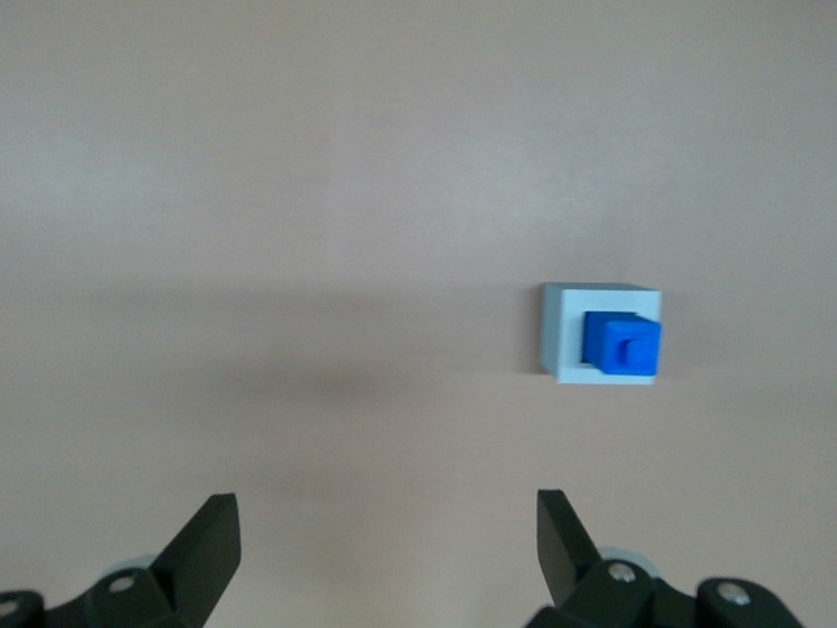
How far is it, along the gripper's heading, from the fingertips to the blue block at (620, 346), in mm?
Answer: 266
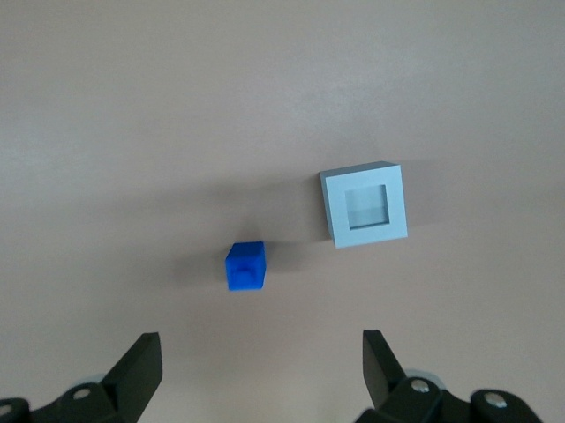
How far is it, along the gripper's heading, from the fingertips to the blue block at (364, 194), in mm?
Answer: 274
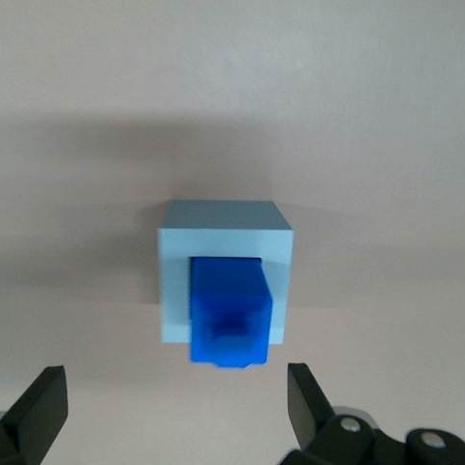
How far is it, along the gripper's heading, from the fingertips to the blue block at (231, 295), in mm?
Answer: 56
